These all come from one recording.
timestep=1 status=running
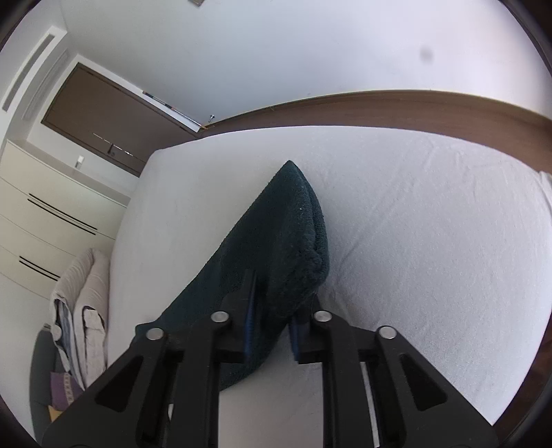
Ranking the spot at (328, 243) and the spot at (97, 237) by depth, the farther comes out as the spot at (97, 237).
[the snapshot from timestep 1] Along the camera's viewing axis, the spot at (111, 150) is 77.6 inches out.
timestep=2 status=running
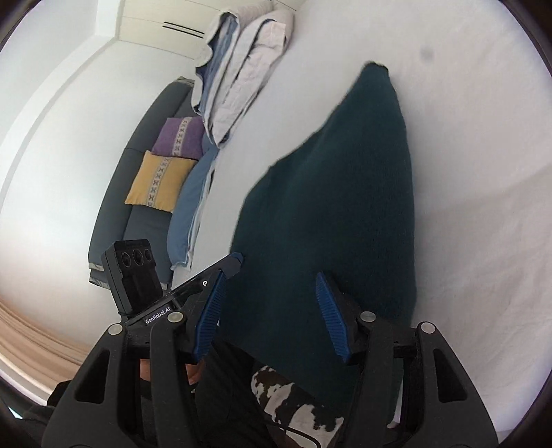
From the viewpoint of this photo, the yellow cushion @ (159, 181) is 55.1 inches away.
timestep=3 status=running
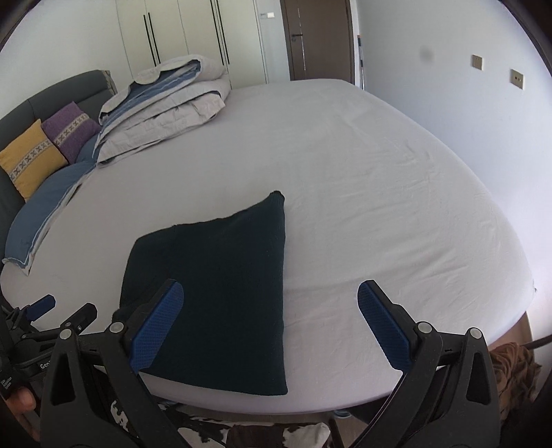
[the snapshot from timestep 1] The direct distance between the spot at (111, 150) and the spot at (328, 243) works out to 114.9 inches.
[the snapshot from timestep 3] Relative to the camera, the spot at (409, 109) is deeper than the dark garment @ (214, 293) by 49.0 inches.
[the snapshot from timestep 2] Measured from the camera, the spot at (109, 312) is 57.3 inches away.
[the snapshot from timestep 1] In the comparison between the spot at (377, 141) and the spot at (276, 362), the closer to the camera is the spot at (276, 362).
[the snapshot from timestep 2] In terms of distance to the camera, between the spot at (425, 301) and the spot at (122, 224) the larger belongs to the spot at (122, 224).
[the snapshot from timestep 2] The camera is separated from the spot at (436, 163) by 5.7 inches.
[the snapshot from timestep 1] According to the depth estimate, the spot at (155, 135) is 89.2 inches from the camera.
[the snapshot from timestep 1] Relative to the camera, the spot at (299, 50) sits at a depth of 32.6 inches.
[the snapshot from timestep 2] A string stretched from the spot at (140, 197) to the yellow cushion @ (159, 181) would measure 7.9 inches.
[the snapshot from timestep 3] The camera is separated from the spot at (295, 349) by 9.2 inches.
